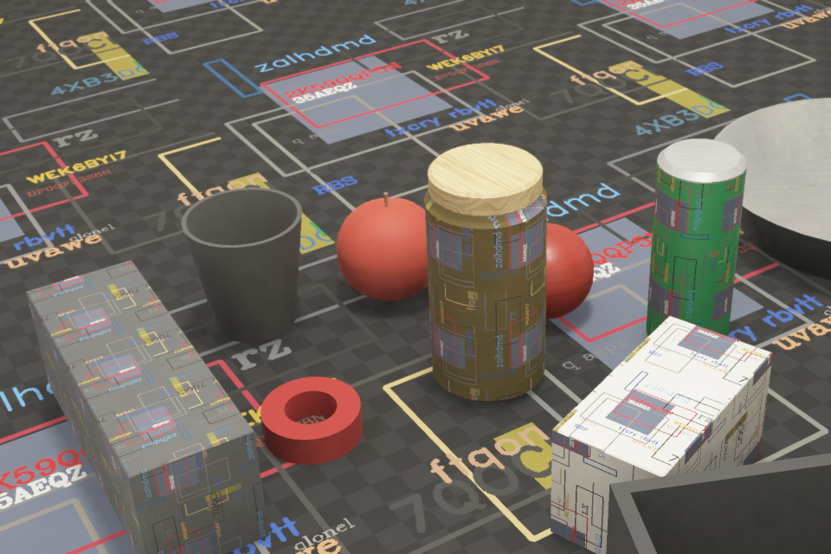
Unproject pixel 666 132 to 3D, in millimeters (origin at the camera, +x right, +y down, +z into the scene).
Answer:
(216, -124, 1082)

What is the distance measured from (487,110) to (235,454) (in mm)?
566

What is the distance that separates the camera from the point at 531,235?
28.31 inches

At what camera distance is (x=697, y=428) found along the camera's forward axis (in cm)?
63.8

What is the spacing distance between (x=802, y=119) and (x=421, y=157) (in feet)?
1.03

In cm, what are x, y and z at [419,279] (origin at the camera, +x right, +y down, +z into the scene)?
(0.3, 0.1, 85.3)

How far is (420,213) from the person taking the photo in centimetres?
85.8

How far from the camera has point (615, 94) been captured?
45.36 inches

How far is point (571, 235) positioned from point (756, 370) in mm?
193

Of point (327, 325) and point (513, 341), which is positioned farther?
point (327, 325)

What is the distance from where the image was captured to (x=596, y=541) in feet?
2.17

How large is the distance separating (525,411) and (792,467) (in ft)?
0.66

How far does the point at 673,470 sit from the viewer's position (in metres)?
0.62

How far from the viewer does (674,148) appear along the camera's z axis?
76.6 centimetres

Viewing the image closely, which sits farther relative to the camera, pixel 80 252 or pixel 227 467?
pixel 80 252

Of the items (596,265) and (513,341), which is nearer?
(513,341)

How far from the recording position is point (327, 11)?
1365 millimetres
